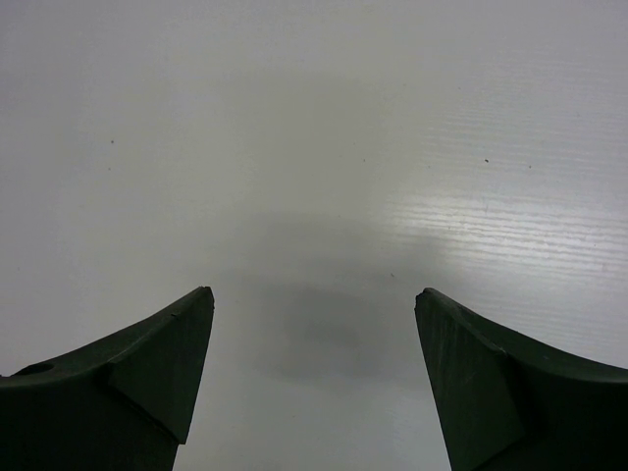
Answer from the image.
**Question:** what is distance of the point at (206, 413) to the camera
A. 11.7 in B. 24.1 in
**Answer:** A. 11.7 in

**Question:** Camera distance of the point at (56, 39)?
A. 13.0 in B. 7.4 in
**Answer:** A. 13.0 in

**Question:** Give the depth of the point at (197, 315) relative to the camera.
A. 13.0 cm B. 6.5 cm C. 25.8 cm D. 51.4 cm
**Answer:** A. 13.0 cm

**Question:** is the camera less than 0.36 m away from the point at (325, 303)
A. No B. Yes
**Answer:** B. Yes

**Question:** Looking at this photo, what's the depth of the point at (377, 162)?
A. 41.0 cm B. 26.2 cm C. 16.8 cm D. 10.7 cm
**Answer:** B. 26.2 cm

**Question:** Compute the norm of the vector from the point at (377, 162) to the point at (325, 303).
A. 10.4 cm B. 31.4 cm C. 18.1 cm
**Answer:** A. 10.4 cm

